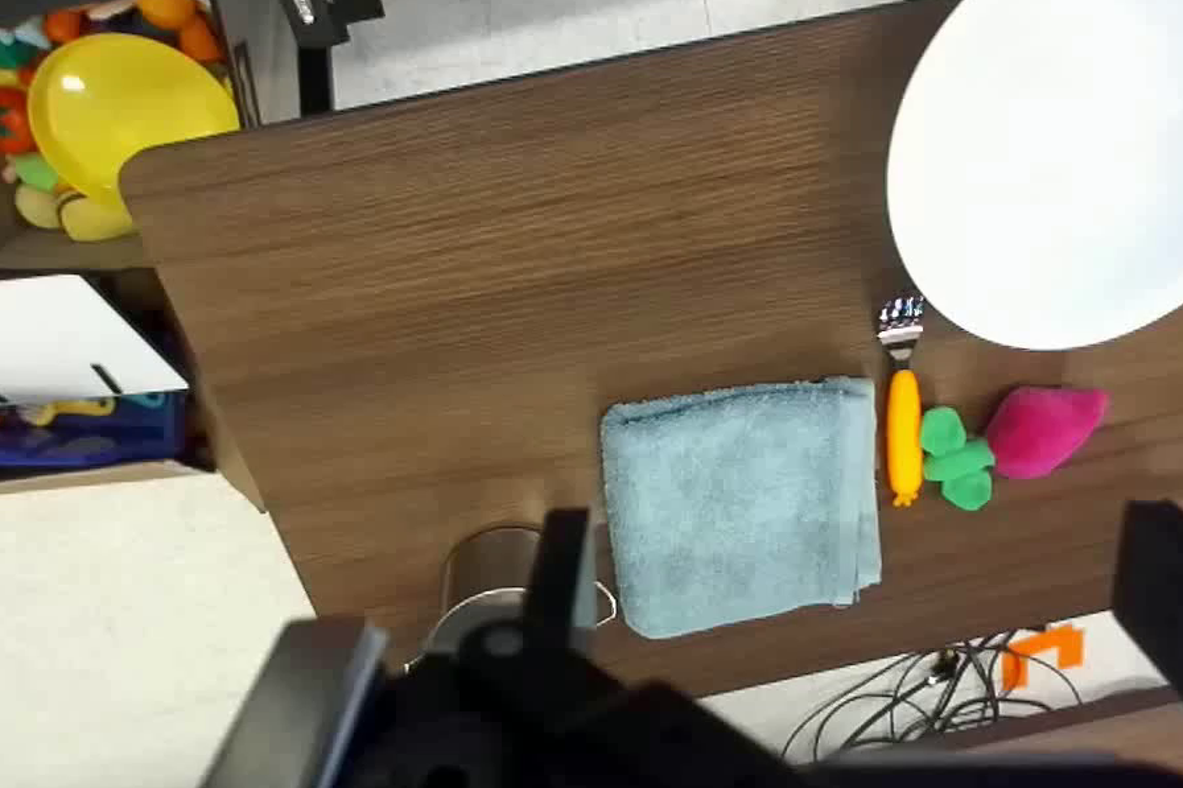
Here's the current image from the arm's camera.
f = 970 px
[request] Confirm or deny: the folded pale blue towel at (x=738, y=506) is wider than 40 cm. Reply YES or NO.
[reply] NO
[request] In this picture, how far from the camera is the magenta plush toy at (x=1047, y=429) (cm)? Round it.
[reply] 58 cm
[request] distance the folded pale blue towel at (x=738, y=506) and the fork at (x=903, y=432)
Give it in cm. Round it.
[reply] 11 cm
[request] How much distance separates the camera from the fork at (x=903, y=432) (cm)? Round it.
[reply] 60 cm
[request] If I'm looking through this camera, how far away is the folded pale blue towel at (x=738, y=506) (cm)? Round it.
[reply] 61 cm
